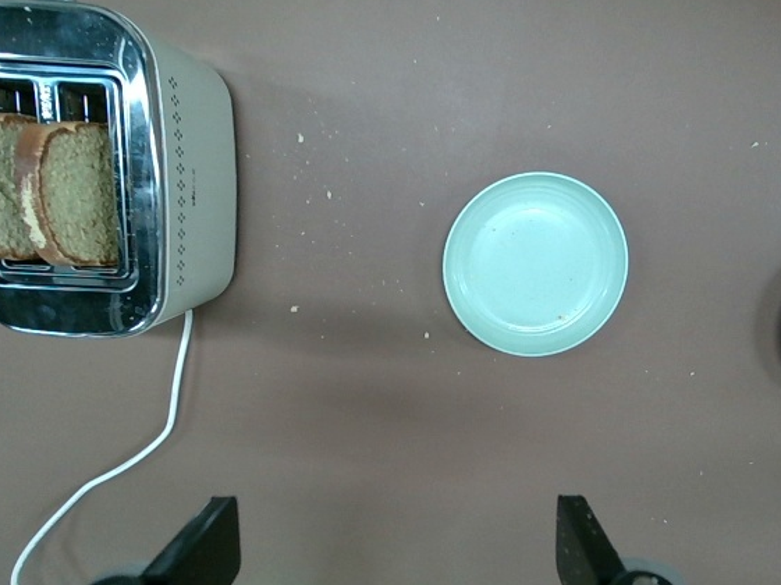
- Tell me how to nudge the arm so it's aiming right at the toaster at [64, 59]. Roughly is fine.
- Left: 0.25 m, up: 0.22 m
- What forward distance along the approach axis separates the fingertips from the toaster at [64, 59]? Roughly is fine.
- 0.24 m
